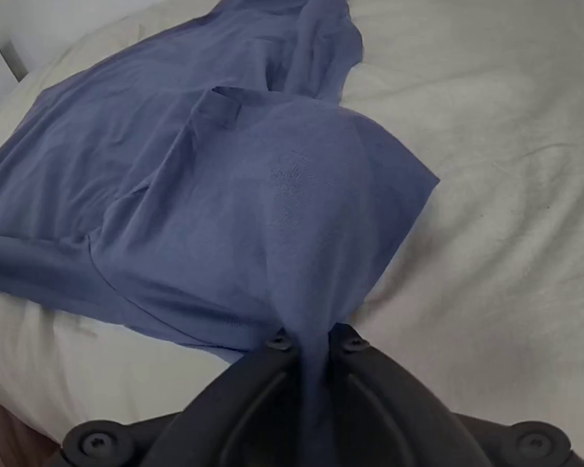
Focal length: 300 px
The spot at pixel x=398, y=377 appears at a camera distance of 72 millimetres.
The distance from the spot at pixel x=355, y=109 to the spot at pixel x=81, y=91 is 396 millimetres.
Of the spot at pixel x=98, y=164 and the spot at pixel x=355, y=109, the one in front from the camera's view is the spot at pixel x=355, y=109.
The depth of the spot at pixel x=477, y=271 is 128 millimetres.
